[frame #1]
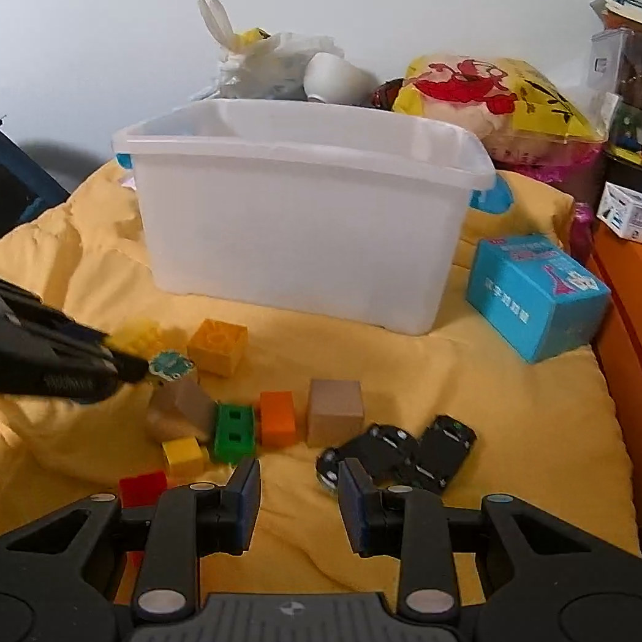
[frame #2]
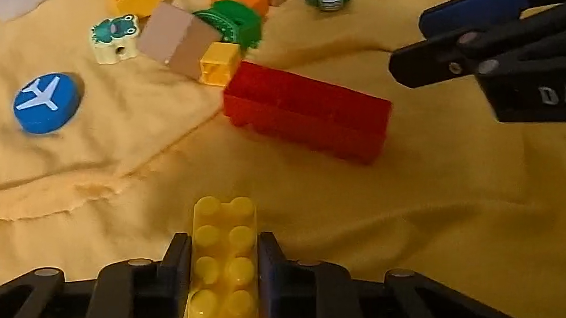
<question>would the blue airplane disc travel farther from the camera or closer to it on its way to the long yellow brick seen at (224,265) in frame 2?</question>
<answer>Closer</answer>
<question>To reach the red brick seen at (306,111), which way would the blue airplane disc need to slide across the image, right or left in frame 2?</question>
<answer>Right</answer>
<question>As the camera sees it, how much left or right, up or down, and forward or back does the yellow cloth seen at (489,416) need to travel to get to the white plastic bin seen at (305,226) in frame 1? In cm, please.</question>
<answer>Left 12.1 centimeters, up 13.1 centimeters, forward 2.8 centimeters</answer>
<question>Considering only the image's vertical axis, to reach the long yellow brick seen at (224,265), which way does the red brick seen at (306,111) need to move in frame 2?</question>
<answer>Down</answer>
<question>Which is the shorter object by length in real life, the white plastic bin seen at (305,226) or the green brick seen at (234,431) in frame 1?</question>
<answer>The green brick</answer>
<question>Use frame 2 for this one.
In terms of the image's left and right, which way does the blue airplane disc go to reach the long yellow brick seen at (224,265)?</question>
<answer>Right</answer>
